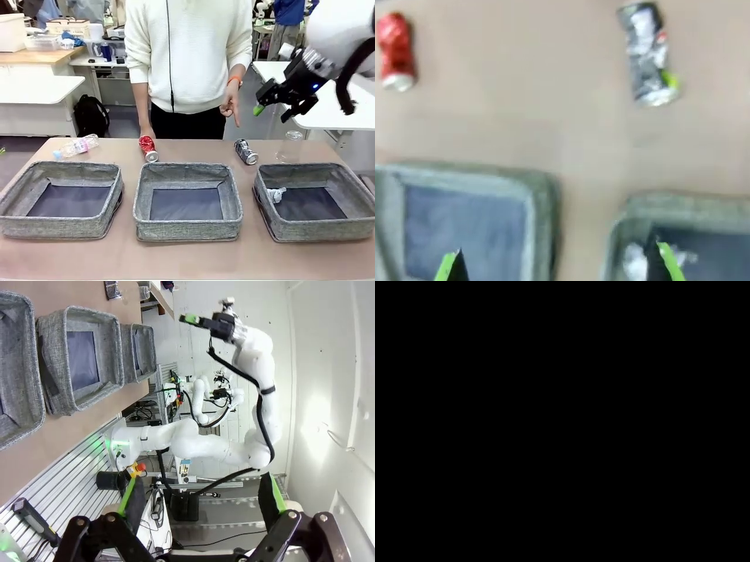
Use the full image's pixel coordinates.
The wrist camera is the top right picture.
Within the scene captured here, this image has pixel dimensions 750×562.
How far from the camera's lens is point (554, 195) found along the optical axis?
395 millimetres

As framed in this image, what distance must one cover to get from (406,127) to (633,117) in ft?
1.13

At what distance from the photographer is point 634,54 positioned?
13.60 inches

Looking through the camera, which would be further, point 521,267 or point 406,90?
point 406,90

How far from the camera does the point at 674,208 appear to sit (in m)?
0.29

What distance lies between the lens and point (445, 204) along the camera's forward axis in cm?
45.3

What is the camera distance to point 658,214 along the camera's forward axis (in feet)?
0.94

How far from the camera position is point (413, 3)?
1.636 ft

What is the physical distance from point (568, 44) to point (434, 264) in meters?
0.37

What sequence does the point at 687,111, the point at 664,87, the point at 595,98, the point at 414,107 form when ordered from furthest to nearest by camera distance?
the point at 414,107
the point at 595,98
the point at 687,111
the point at 664,87

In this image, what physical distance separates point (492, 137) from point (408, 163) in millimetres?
123

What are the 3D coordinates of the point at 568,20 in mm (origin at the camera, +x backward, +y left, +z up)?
(-414, -9, 156)

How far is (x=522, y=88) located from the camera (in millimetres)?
429

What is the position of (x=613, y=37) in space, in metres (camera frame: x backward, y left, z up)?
(-0.395, -0.064, 0.127)

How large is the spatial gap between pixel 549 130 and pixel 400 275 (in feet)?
1.13

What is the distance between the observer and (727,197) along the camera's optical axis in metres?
0.35

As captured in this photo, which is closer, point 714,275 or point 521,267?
point 714,275
